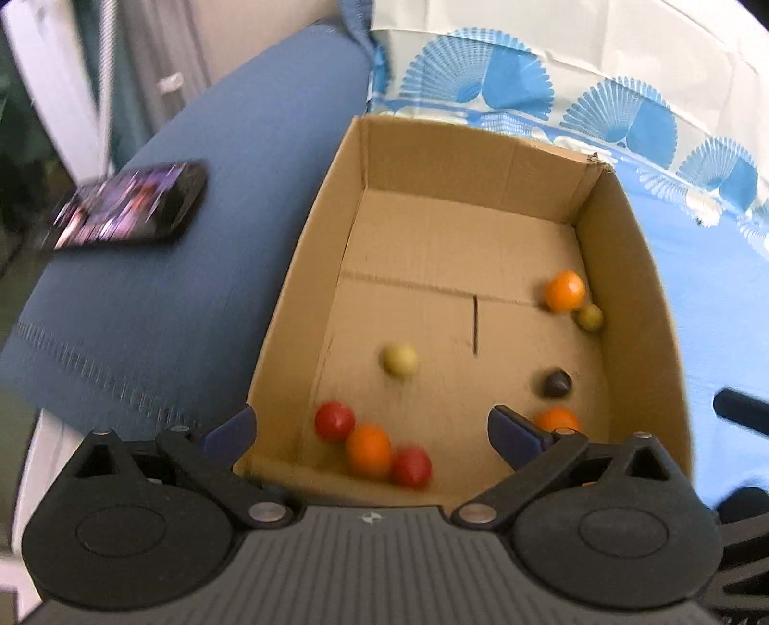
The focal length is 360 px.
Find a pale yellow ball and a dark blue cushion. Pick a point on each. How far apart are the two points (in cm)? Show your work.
Pale yellow ball: at (399, 359), depth: about 27.7 cm
Dark blue cushion: at (202, 269), depth: about 21.0 cm
Difference in the image plane: about 14.4 cm
Depth difference = 27.7 - 21.0 = 6.7 cm
Distance = sqrt(difference in the image plane^2 + depth difference^2) = sqrt(14.4^2 + 6.7^2) = 15.9 cm
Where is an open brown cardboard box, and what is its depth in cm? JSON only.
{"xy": [630, 269], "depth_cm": 26.4}
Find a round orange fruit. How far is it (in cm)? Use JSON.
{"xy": [565, 290], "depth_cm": 30.6}
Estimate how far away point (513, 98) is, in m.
0.500
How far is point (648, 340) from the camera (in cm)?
22.6
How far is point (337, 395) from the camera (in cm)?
28.3
